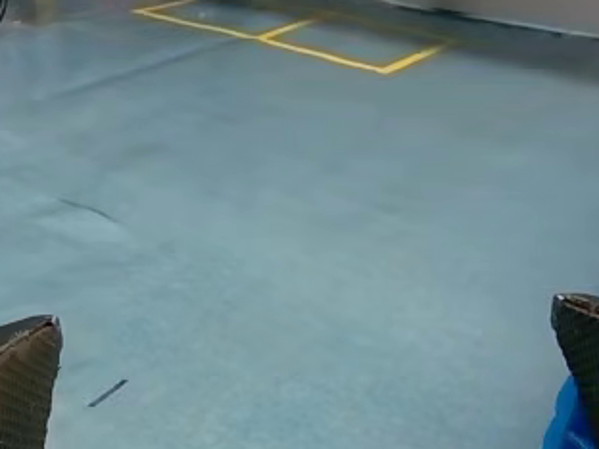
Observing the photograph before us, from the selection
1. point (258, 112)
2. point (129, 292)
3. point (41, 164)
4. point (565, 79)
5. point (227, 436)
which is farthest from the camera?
point (565, 79)

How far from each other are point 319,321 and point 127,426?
99 mm

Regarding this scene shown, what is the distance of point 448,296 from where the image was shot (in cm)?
35.2

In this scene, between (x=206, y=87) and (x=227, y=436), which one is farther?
(x=206, y=87)

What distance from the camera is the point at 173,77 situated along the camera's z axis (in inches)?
23.51

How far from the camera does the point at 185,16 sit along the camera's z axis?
775mm

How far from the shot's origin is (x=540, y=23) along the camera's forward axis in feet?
2.730

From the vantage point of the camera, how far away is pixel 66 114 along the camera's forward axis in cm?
51.1

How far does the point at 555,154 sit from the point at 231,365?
31.3 centimetres

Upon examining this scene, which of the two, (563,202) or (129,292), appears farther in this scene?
(563,202)

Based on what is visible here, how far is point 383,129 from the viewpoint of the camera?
20.98 inches

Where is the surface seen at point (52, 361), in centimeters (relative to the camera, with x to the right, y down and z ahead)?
(-3.4, 1.9, 10.1)

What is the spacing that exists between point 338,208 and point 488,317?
114 millimetres

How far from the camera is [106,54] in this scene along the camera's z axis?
642 millimetres

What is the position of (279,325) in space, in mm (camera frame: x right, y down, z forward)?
(-9, 43, 321)

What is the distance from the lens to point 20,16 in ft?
2.358

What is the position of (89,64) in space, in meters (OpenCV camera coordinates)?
(-0.172, -0.131, 0.611)

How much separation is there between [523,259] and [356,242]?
83mm

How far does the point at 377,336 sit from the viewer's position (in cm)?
32.0

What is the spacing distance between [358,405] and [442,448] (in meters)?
0.033

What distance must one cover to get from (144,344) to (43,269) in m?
0.073

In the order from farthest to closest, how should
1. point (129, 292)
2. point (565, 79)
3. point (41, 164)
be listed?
1. point (565, 79)
2. point (41, 164)
3. point (129, 292)
